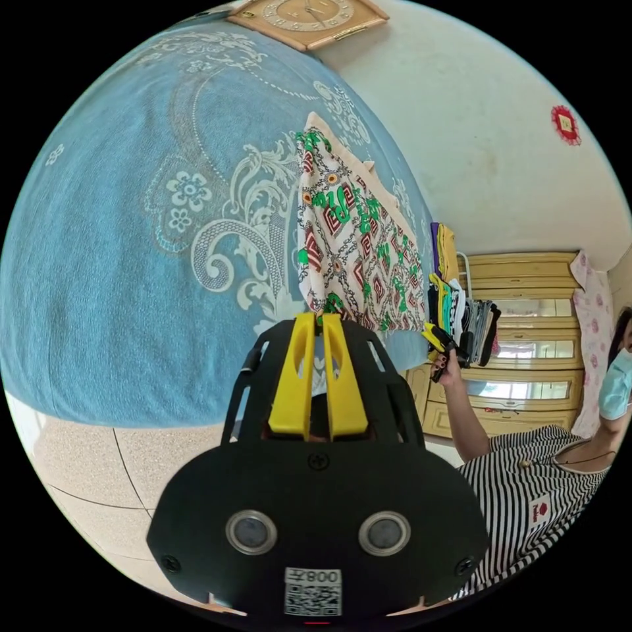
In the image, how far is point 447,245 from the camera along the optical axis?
46.63 inches

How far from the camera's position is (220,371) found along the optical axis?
164mm

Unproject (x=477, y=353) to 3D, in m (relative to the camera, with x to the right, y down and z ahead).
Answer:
(1.123, 0.221, 0.999)

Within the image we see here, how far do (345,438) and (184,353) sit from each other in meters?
0.15

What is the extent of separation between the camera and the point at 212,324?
0.523ft

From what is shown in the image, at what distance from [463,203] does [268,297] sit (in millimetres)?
1772

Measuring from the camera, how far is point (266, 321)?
0.20 meters

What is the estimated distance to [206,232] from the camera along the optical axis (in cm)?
14.9

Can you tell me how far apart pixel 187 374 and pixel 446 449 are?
2.64 metres

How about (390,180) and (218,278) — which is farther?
(390,180)

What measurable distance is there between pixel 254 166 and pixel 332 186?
0.14 m

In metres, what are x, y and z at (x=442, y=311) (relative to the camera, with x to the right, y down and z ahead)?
(0.677, -0.062, 0.875)

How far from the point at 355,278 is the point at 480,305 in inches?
52.79

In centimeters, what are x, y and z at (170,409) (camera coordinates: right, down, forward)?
(-13.7, 8.1, 12.6)

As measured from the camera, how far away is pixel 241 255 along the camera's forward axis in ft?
0.59

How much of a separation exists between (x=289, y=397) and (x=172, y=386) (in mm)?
134

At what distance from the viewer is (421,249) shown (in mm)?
868

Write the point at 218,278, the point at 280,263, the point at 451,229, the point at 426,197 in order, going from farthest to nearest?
the point at 451,229 → the point at 426,197 → the point at 280,263 → the point at 218,278

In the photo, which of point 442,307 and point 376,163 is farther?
point 442,307

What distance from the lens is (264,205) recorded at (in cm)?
19.8

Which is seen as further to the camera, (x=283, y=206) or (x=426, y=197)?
(x=426, y=197)

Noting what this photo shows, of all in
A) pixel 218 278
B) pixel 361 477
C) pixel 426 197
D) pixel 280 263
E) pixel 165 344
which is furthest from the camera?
pixel 426 197

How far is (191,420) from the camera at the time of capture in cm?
14.3
